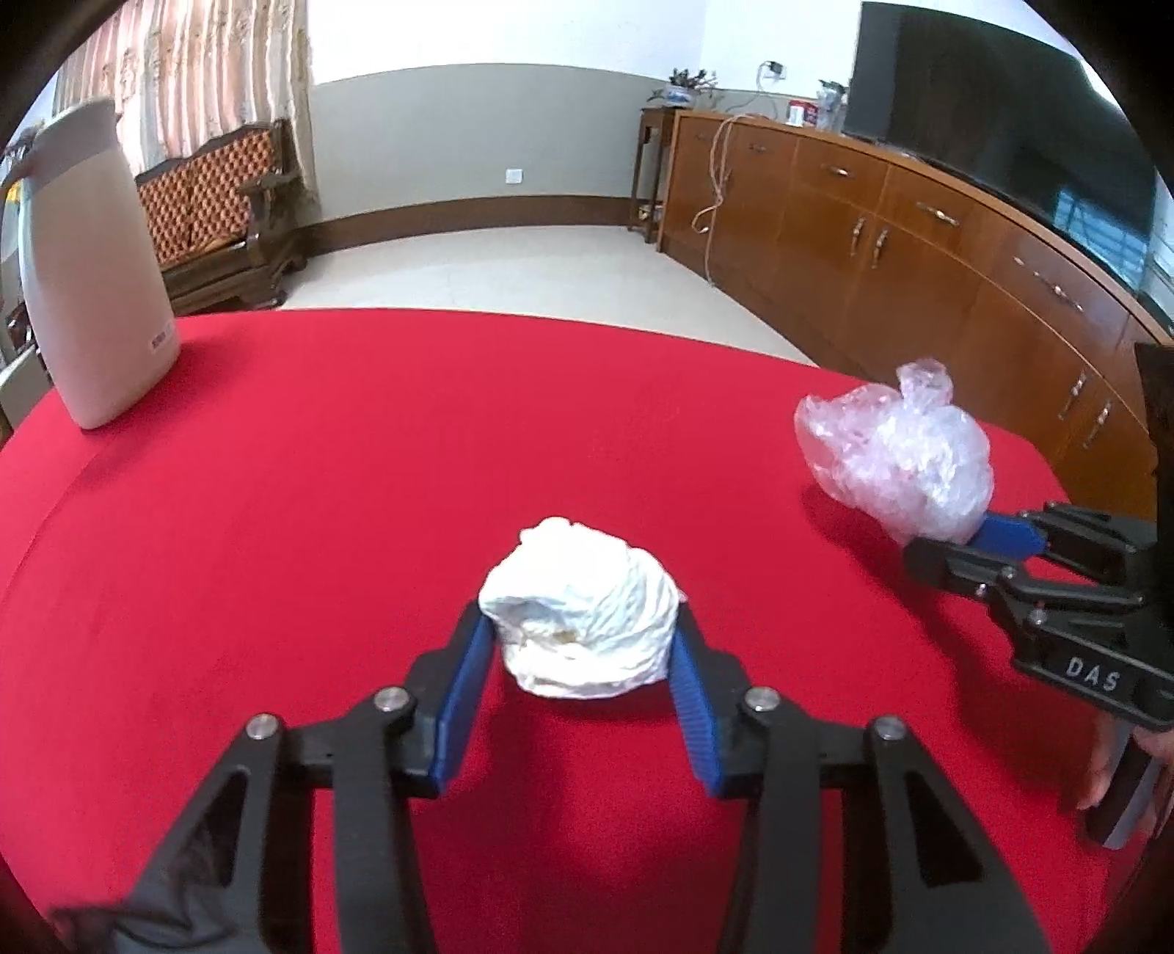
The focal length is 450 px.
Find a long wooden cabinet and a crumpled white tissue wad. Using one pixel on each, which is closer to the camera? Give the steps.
Long wooden cabinet: at (918, 243), depth ≈ 74.9 cm
Crumpled white tissue wad: at (580, 635), depth ≈ 10.7 cm
Depths: 10.7 < 74.9
Closer to the camera: crumpled white tissue wad
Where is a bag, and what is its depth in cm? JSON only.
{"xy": [903, 463], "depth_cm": 11.9}
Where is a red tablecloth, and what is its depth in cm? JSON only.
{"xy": [294, 514], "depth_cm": 16.6}
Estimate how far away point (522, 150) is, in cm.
177.4
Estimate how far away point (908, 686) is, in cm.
12.6
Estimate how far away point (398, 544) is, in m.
0.16
